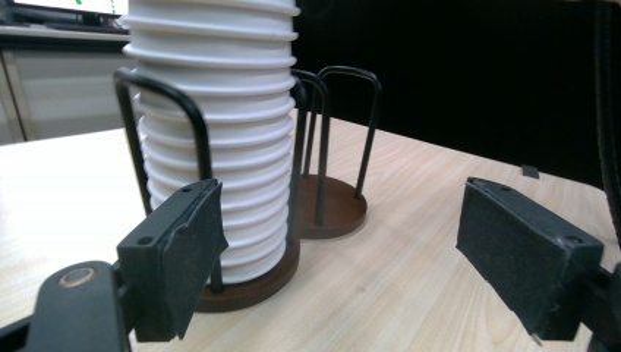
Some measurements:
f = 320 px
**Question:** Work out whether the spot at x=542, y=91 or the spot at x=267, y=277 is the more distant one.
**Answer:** The spot at x=542, y=91 lies farther out.

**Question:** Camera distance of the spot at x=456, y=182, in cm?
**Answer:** It's about 40.2 centimeters away.

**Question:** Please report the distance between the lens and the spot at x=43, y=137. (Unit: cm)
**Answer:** Close to 124.2 centimeters.

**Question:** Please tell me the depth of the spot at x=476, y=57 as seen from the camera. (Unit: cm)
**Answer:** Around 70.8 centimeters.

